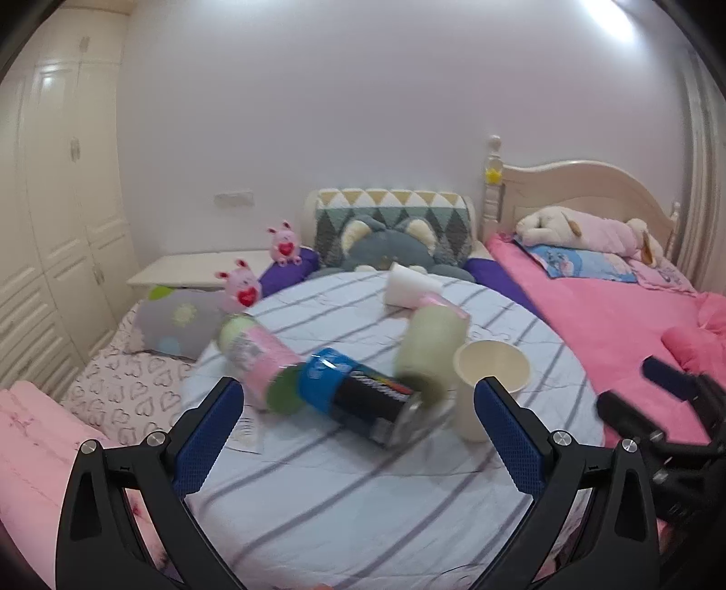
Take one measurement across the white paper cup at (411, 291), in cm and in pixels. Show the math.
Real size ≈ 5.7 cm
Endpoints: (406, 307), (418, 272)
Size in the image = √((418 − 406)² + (307 − 272)²) = 37 px
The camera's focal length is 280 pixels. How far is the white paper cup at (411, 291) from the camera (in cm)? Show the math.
Distance from the camera = focal length × real size ÷ size in the image = 280 × 5.7 ÷ 37 = 43.1 cm
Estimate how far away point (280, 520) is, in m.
0.17
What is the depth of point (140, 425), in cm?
63.8
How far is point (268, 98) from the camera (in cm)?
101.5
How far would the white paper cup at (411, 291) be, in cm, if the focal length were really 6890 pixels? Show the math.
Distance from the camera = focal length × real size ÷ size in the image = 6890 × 5.7 ÷ 37 = 1061.4 cm
